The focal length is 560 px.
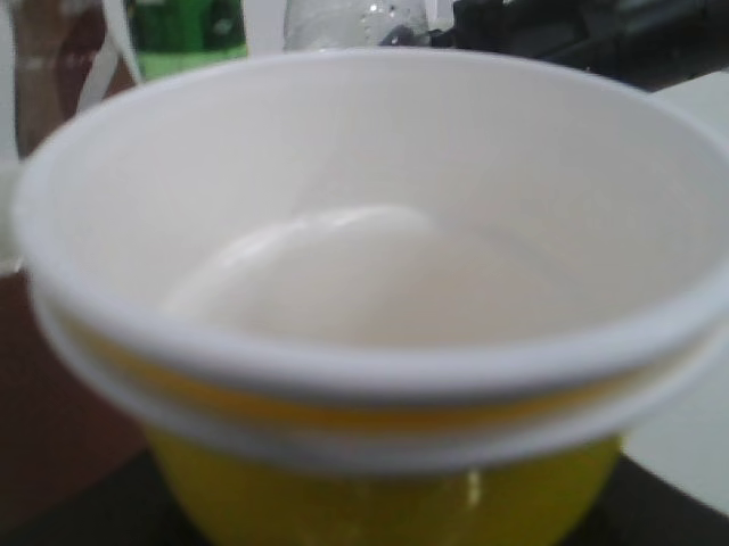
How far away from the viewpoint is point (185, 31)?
280 mm

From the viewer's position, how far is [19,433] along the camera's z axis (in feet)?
0.431

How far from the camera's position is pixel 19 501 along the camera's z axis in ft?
0.456

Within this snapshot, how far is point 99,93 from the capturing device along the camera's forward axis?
228mm

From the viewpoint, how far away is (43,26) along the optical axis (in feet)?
0.691

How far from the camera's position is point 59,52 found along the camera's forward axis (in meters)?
0.216

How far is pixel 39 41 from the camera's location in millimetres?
212

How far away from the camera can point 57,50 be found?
21.6cm

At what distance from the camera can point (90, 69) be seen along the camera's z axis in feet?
0.735
